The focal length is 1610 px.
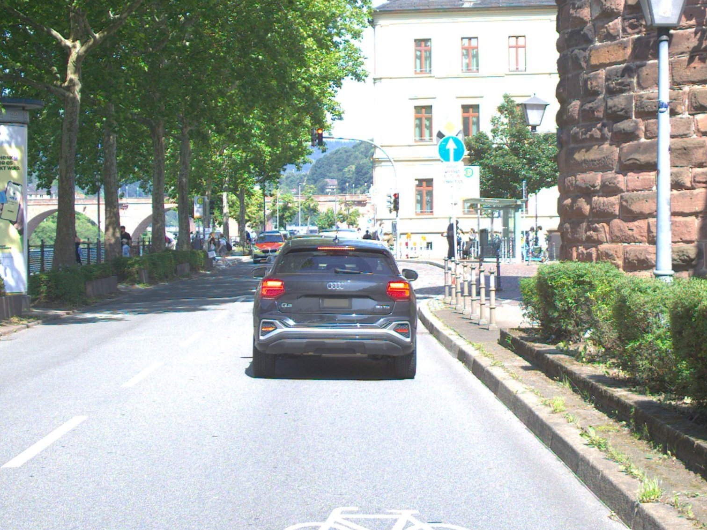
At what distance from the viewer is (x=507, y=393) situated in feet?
52.5

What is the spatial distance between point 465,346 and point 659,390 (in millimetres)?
9614

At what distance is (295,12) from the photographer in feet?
158

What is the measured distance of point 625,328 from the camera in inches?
506

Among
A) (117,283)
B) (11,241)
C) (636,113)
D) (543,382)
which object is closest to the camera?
(543,382)

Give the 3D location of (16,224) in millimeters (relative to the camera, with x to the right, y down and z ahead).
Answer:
(-6783, -809, 32316)

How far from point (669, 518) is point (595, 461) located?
228cm

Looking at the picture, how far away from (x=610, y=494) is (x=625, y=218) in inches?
716

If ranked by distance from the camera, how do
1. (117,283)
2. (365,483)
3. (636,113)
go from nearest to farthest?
1. (365,483)
2. (636,113)
3. (117,283)

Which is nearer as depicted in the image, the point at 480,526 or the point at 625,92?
the point at 480,526

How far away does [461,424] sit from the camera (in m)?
13.4

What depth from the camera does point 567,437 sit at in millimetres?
11545

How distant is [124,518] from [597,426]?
4228 millimetres

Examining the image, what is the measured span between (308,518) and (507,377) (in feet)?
25.3

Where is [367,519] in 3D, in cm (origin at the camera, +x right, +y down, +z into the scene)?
(8, 140, 888)

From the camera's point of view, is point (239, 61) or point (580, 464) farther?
point (239, 61)

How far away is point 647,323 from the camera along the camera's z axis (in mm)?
12041

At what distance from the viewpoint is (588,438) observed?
11308 millimetres

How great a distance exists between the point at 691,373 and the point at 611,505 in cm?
220

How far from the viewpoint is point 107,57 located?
148 ft

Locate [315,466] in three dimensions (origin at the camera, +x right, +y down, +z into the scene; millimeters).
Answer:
(-258, 1342, 10781)

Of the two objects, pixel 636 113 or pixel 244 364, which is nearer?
pixel 244 364

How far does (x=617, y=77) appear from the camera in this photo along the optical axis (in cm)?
2738
